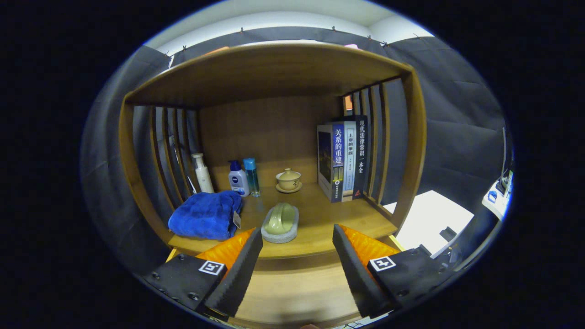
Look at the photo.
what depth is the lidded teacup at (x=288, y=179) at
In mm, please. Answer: 464 mm
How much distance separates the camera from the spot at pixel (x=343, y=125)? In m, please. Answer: 0.34 m
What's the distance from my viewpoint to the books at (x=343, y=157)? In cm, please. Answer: 37 cm
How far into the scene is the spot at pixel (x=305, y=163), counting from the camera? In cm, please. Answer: 55 cm
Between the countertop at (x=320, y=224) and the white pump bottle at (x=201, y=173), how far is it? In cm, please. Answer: 40 cm
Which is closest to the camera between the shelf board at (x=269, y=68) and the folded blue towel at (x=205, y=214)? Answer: the shelf board
